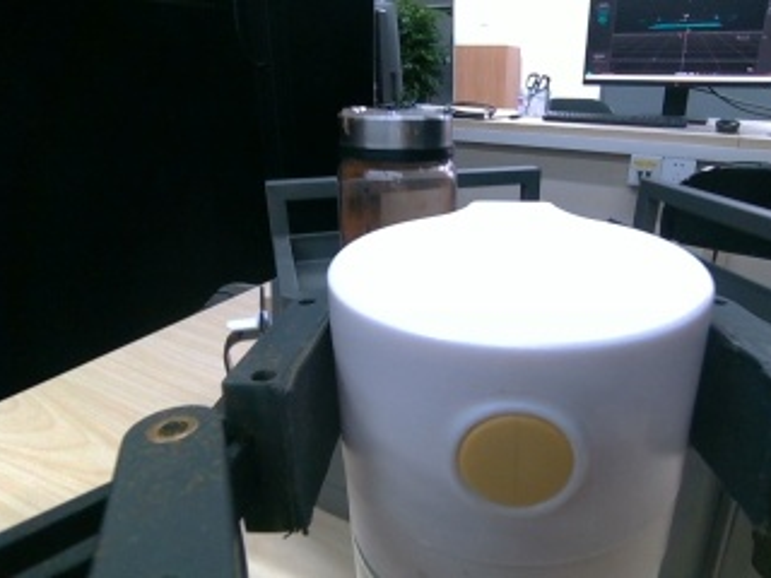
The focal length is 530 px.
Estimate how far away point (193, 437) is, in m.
0.066
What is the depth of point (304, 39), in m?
1.472
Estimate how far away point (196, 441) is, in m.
0.065
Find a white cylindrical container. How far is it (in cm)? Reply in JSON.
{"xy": [519, 311], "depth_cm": 6.9}
